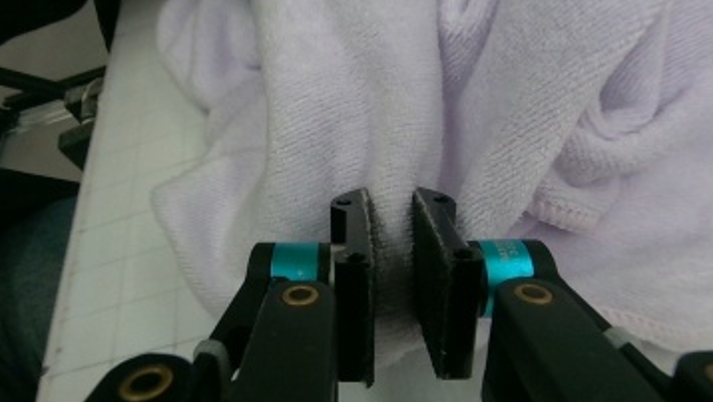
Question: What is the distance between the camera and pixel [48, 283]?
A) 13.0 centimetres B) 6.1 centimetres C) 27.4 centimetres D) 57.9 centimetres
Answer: C

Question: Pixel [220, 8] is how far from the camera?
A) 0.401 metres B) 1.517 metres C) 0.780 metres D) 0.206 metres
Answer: D

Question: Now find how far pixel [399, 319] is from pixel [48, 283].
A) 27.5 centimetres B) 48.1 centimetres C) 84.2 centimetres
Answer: A

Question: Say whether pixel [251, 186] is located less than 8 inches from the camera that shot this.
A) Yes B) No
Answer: A

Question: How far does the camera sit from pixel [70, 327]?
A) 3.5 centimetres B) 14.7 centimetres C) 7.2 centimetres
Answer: B

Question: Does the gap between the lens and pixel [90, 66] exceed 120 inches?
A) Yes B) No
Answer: B

